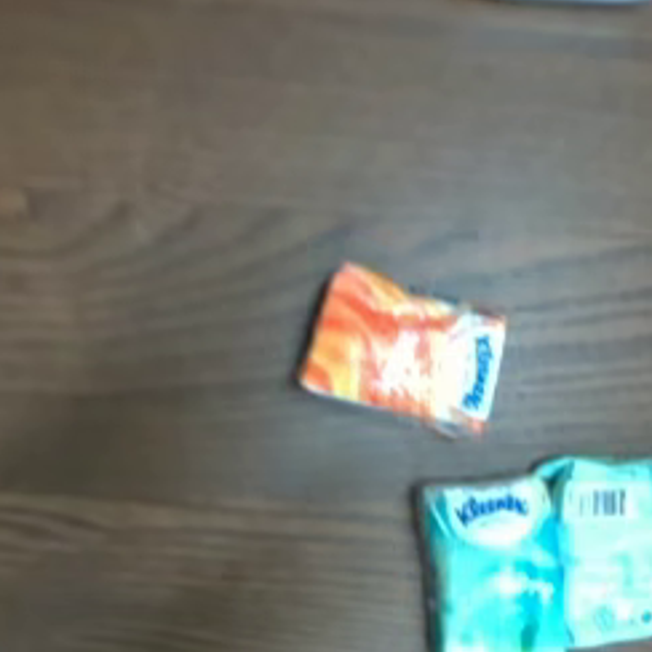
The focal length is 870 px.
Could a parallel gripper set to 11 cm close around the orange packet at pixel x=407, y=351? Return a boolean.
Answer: true
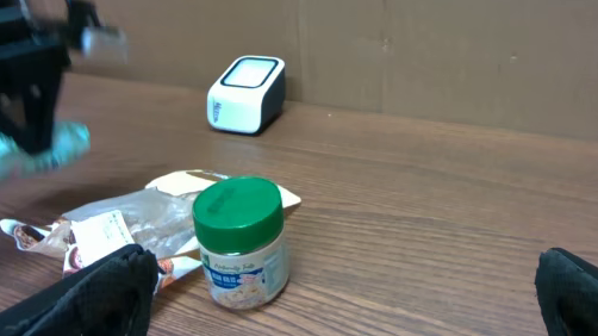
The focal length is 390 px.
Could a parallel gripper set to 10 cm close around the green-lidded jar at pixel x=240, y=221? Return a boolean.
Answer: true
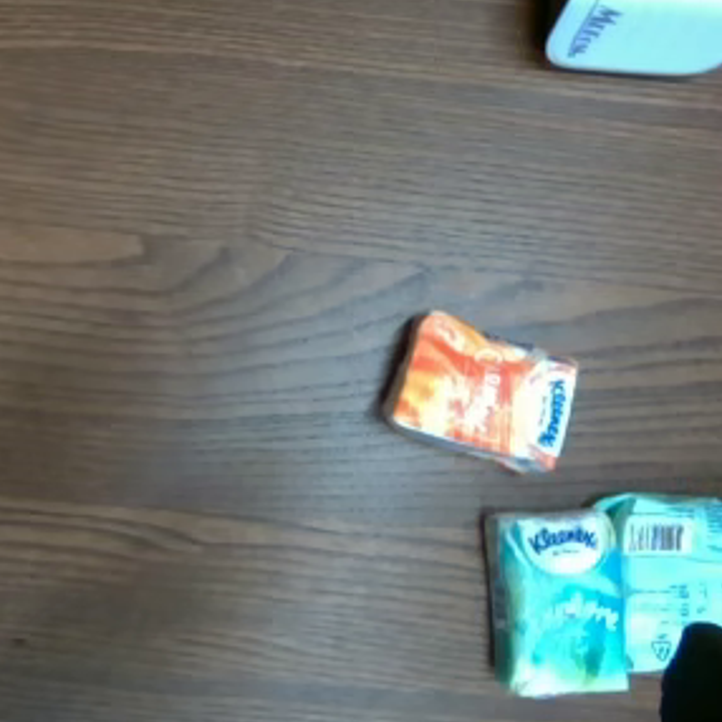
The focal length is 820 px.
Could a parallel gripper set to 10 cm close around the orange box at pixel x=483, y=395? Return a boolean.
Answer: true
